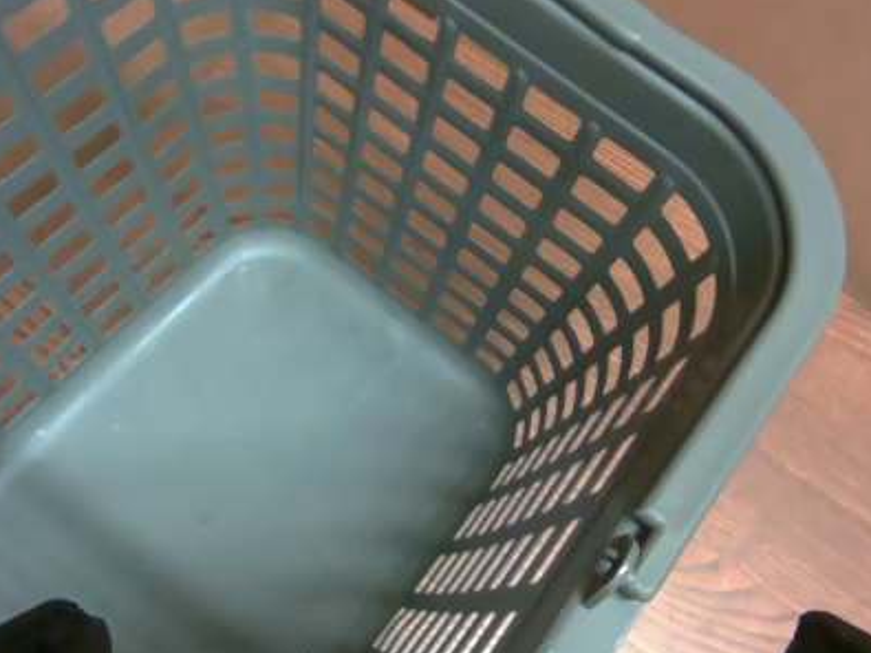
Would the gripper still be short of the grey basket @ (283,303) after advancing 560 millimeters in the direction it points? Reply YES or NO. NO
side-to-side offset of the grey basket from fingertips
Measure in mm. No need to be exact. 101 left
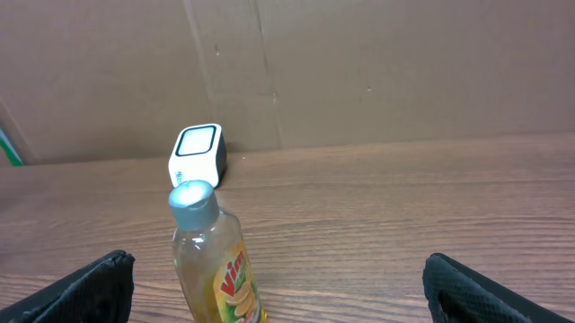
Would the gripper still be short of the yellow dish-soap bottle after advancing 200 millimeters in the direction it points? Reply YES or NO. NO
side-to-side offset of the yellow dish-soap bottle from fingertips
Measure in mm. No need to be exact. 56 left
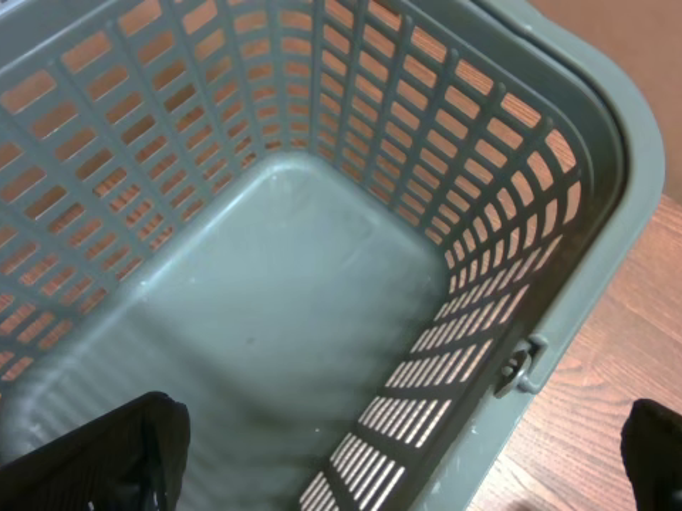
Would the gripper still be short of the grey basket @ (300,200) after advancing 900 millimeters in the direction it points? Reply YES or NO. NO
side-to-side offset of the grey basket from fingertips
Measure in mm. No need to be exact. 101 left
